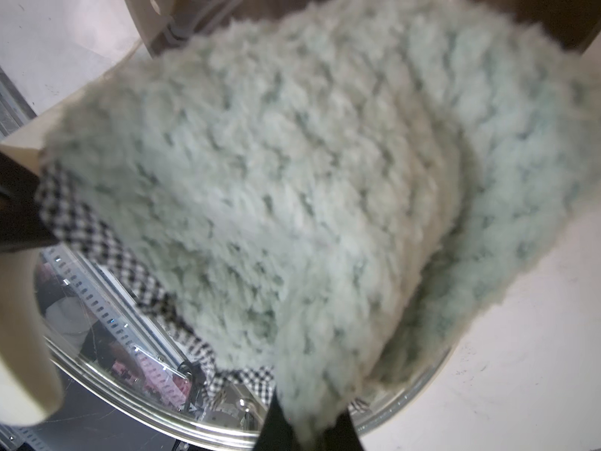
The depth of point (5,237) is 7.4 cm.
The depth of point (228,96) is 5.3 cm.
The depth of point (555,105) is 5.1 cm.
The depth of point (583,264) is 25.6 cm.
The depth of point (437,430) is 35.0 cm.
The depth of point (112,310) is 37.6 cm.
